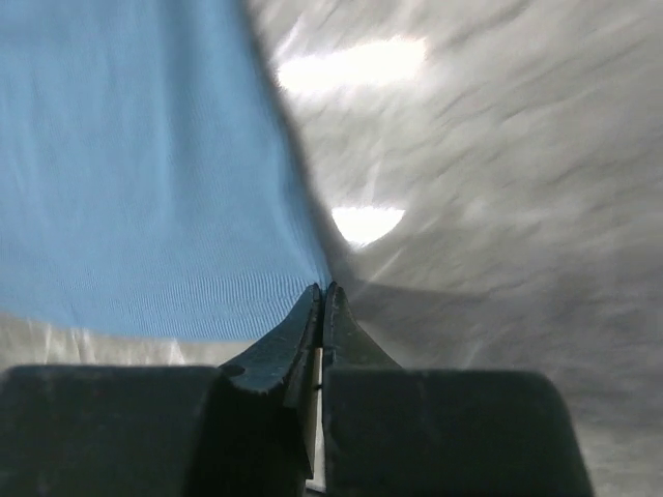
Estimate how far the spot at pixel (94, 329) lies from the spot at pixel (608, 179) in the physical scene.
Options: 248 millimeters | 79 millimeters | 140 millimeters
248 millimeters
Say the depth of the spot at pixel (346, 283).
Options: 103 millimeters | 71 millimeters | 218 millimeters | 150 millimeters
150 millimeters
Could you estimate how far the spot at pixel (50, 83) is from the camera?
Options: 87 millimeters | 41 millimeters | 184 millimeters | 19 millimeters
184 millimeters
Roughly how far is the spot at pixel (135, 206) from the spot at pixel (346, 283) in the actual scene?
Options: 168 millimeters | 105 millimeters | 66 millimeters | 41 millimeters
105 millimeters
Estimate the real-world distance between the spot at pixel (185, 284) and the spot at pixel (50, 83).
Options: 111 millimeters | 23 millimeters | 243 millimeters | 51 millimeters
111 millimeters
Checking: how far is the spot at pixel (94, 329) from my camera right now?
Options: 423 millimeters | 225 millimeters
225 millimeters
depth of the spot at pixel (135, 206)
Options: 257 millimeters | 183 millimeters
183 millimeters
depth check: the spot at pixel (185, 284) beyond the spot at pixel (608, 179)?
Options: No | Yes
Yes
